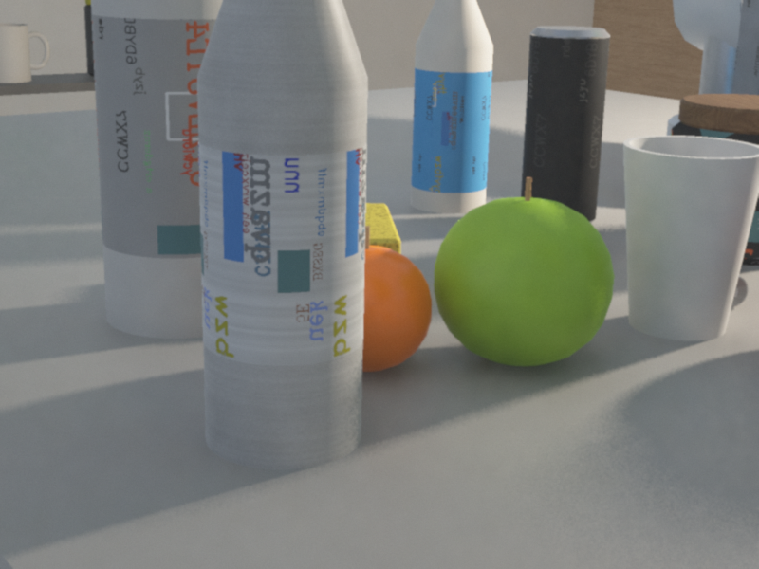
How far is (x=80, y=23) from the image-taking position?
341.8 centimetres

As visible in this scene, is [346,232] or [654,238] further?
[654,238]

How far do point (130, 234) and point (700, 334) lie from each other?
0.281 m

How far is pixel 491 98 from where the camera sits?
1474mm

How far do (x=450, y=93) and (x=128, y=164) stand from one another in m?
0.326

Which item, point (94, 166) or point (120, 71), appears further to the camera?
point (94, 166)

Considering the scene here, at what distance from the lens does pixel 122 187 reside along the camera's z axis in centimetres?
53.1

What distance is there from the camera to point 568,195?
30.25 inches

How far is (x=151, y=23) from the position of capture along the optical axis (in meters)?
0.504

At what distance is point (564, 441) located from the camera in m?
0.441

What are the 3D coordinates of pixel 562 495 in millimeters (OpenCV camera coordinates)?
(64, 74, 397)

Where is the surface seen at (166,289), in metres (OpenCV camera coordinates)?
(-0.101, 0.002, 0.539)

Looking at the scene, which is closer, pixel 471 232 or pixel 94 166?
pixel 471 232

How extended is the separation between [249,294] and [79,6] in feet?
10.630

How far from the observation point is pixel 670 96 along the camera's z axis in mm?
4340

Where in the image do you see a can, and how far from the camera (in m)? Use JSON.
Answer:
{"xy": [565, 115], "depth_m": 0.753}

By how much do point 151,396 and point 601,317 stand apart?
199mm

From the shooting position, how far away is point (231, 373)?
40.7 cm
